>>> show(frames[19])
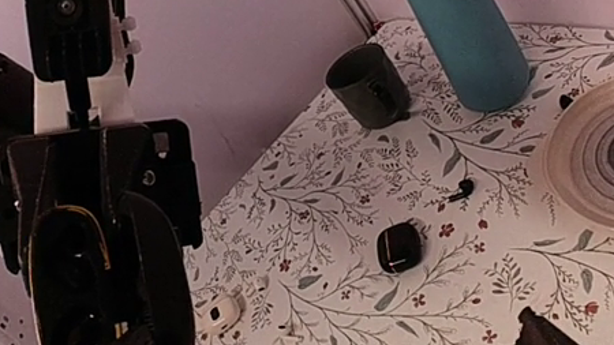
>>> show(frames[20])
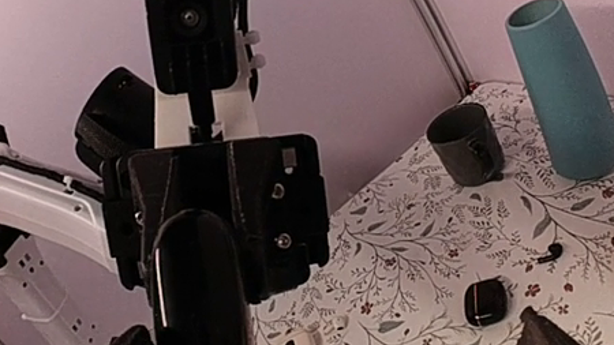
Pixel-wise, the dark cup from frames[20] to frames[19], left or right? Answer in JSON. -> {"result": "left"}
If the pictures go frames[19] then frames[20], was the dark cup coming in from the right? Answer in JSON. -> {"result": "no"}
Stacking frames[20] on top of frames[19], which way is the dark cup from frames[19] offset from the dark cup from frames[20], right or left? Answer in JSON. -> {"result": "left"}
